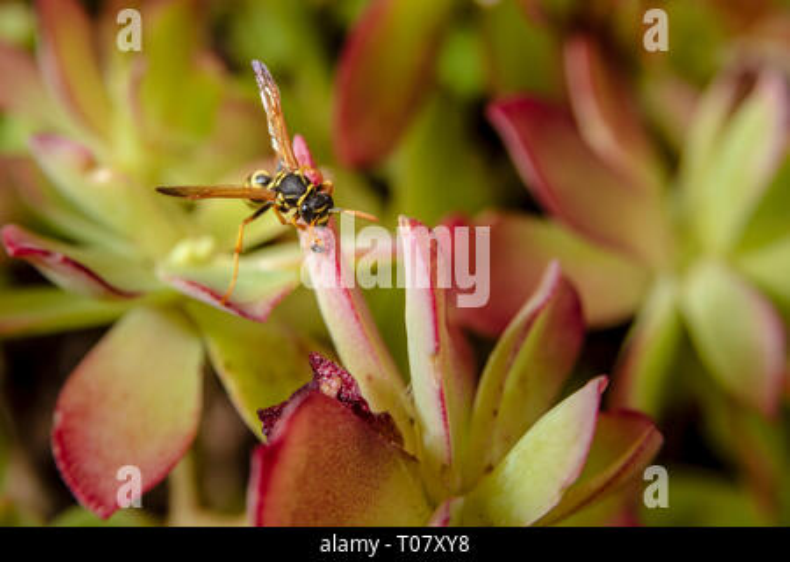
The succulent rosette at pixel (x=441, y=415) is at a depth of 6 inches.
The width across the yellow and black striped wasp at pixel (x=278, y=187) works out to 1 inch.
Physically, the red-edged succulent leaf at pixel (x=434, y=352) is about 1 inch in length.
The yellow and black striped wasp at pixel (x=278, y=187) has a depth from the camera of 7 inches.
